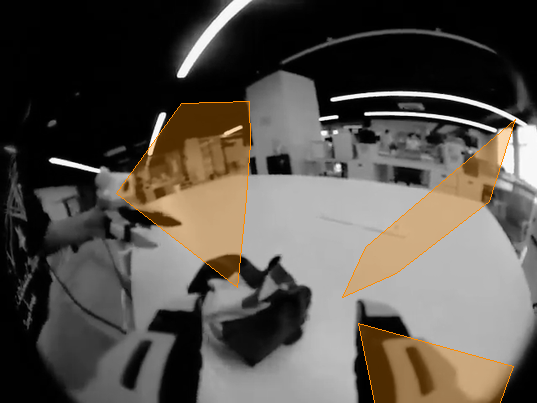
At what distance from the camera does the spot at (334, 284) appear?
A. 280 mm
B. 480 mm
A
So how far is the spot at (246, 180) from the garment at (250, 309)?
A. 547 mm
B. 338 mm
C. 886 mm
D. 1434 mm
D
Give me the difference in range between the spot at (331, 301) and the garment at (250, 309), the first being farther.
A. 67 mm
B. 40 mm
A
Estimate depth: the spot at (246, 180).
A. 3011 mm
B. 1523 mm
B
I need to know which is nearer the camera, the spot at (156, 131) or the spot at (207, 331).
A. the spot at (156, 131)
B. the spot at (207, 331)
B
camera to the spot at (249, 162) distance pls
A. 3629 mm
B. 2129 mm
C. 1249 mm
A
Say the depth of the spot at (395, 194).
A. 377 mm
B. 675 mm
B
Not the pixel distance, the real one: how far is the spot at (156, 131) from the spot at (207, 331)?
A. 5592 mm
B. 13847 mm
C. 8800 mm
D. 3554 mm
A
